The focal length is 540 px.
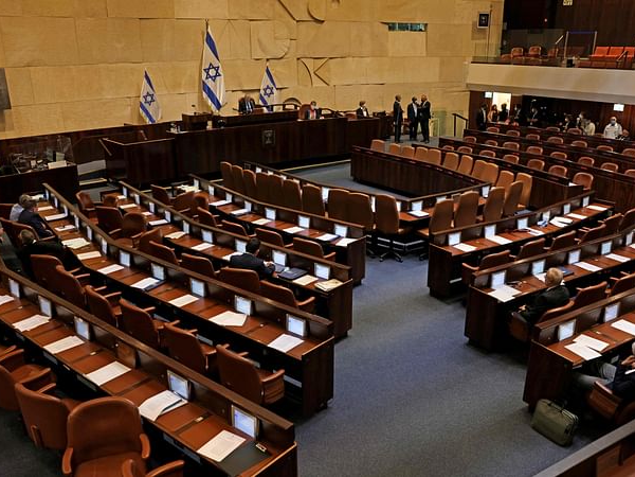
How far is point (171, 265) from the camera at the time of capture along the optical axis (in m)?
6.27

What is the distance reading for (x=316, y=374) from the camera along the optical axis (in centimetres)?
494

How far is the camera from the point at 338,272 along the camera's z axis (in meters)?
6.34

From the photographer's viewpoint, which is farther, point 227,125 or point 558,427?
point 227,125

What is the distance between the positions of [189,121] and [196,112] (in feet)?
6.52

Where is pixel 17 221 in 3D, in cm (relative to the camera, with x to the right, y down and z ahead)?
(-443, -26, 811)

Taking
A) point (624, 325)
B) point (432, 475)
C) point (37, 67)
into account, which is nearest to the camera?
point (432, 475)

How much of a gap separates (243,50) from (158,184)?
600 cm

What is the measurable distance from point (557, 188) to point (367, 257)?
14.6 feet

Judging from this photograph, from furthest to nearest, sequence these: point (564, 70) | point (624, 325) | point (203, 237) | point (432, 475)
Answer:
point (564, 70), point (203, 237), point (624, 325), point (432, 475)

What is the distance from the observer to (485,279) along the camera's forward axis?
20.4 feet

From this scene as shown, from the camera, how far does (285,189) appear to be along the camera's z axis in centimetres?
1016

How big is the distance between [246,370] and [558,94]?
628 inches

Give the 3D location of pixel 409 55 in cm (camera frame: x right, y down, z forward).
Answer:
(343, -683, 2024)

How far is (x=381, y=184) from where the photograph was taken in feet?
43.4

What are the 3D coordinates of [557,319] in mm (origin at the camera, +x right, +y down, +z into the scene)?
(2272, 767, 5105)

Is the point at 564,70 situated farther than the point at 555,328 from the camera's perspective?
Yes

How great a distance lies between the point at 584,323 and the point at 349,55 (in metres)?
15.4

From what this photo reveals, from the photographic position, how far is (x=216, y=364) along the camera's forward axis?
5092mm

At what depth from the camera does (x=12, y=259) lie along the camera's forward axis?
8595 mm

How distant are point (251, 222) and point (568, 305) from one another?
194 inches

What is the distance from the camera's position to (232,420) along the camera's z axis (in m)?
3.90

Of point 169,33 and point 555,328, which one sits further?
point 169,33
